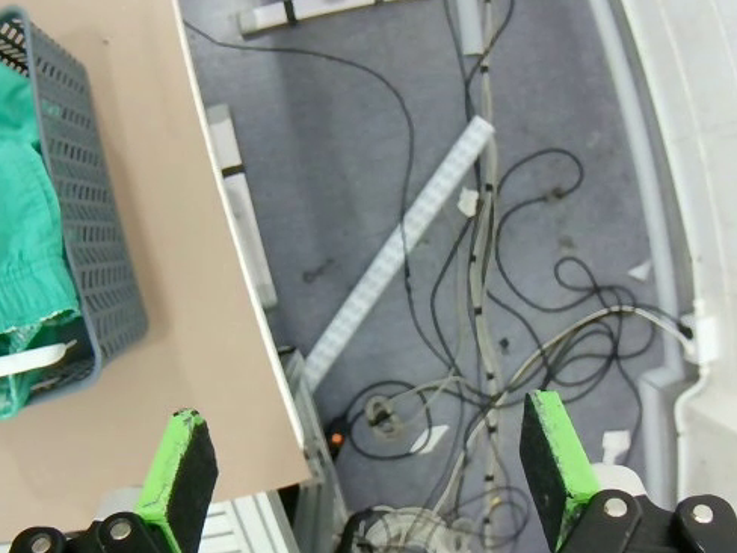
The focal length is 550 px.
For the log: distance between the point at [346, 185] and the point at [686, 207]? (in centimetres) 89.3 cm.
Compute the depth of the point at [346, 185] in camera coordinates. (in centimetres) 136.0 cm.
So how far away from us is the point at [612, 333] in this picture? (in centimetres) 139.6 cm.
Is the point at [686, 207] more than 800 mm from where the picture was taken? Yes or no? Yes.
